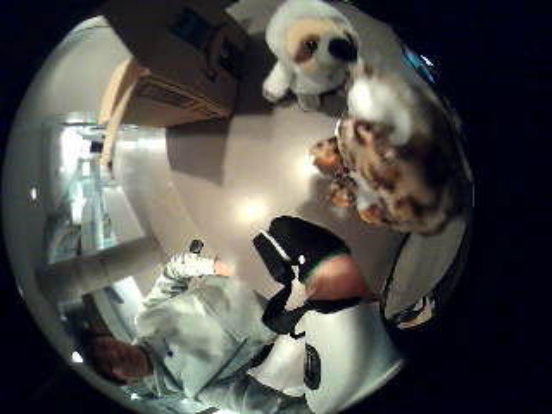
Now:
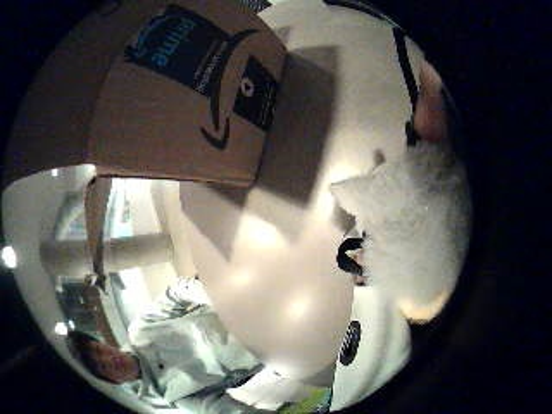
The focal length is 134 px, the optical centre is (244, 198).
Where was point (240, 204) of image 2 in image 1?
[224, 133]
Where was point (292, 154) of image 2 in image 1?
[257, 89]
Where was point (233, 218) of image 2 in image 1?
[220, 145]
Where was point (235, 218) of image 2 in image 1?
[221, 144]
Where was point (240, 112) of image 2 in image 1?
[222, 65]
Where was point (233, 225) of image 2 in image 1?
[221, 150]
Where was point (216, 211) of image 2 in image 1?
[205, 148]
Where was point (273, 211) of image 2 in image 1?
[250, 126]
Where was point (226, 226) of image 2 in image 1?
[215, 155]
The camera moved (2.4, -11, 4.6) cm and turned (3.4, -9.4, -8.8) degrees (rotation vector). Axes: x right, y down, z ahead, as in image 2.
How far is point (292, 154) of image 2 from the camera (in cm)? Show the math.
Same point in image 1: (257, 89)
Lens distortion: too large to triangulate
Depth ≈ 13.0 cm
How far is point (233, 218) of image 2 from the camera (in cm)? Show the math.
Same point in image 1: (220, 145)
Lens distortion: small
With the camera's turn undone = (220, 145) rotated by (-3.4, 9.4, 8.8) degrees = (250, 153)
Parallax in y = 153 - 218 = -65 px
Pixels from centre = 153 - 198 = -45 px
Depth = (focal length * move down - pixels from centre * move ahead) / parallax = (134 * (-11) - (-45) * 4.6) / (-65) = (-1474 - (-207)) / (-65) = -1267 / (-65) = 19.5 cm
